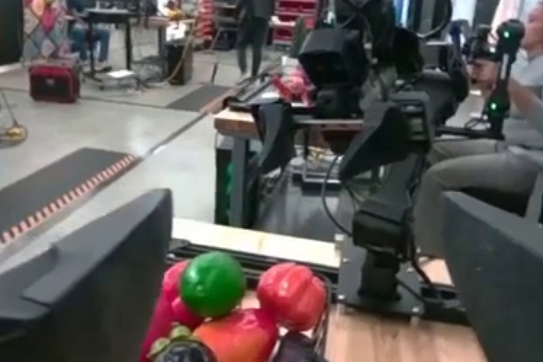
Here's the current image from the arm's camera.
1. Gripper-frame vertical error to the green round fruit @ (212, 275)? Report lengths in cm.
24.0 centimetres down
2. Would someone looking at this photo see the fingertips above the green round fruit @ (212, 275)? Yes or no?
Yes
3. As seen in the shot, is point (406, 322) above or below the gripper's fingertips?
Below
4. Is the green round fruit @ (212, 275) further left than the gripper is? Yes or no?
Yes
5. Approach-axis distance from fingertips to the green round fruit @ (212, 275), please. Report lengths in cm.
29.6 centimetres
